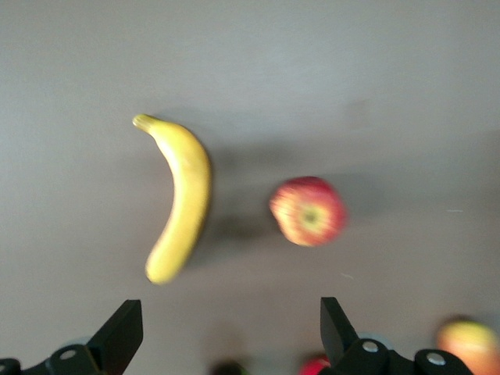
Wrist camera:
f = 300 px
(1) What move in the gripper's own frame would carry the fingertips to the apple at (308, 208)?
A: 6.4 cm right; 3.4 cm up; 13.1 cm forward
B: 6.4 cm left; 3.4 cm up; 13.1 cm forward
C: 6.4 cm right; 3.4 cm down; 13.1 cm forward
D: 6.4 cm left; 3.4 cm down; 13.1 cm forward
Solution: A
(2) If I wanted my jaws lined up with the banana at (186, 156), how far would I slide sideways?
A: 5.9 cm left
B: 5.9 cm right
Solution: A
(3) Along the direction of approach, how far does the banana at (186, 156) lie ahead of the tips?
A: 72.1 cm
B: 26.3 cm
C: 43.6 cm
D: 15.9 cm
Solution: D
